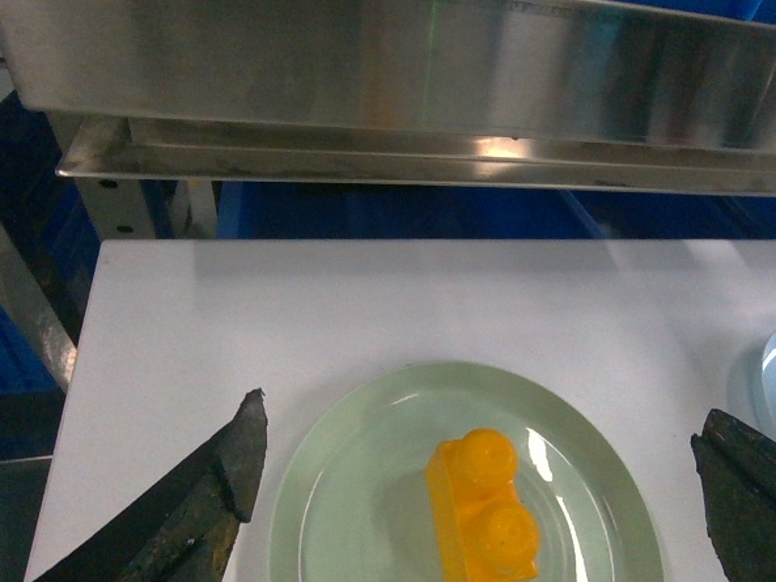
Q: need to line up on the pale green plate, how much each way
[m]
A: 0.043 metres left, 0.139 metres down.
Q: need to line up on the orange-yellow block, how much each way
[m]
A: 0.013 metres right, 0.103 metres down.
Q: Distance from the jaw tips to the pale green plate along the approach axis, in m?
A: Approximately 0.080 metres.
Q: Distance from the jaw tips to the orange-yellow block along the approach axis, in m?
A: Approximately 0.058 metres.
